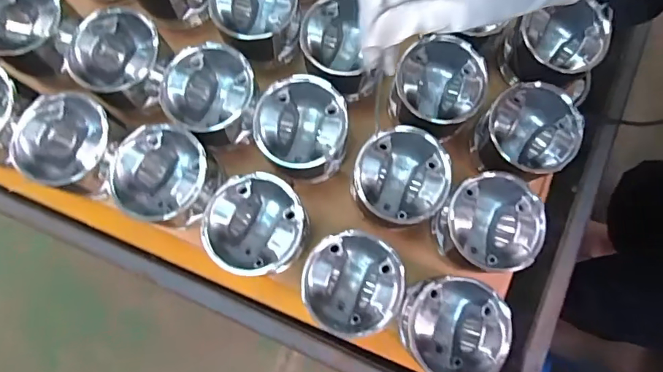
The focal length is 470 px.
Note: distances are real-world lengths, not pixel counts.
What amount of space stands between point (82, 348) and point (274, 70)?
910mm

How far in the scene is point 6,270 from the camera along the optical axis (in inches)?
50.21

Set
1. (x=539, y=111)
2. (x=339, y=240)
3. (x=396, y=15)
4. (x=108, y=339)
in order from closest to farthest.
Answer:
1. (x=396, y=15)
2. (x=339, y=240)
3. (x=539, y=111)
4. (x=108, y=339)

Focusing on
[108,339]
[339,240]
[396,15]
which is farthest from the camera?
[108,339]

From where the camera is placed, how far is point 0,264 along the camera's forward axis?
127.7 centimetres

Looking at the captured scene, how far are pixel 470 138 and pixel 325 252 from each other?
218mm

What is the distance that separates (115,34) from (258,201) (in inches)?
9.42

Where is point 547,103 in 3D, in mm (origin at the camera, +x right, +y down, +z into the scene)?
(227, -86, 478)

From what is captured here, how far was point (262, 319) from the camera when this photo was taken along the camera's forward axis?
0.50 metres

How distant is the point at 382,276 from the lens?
1.442 ft

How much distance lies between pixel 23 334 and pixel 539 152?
1243mm

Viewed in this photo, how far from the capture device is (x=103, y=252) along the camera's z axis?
0.51 m

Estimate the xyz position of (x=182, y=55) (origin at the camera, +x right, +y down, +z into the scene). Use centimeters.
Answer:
(-15.0, -13.3, 47.4)

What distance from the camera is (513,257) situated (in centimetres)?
44.1

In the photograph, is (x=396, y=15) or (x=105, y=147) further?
(x=105, y=147)

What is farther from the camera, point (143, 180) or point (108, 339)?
point (108, 339)

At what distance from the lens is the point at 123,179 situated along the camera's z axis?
1.533 ft

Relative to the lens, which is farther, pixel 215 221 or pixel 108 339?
pixel 108 339

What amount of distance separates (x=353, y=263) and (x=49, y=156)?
32.9cm

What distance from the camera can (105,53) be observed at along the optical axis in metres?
0.51

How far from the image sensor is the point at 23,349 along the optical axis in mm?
1151

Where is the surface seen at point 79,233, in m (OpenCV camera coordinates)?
(-0.275, 0.051, 0.522)

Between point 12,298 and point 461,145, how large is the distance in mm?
1249
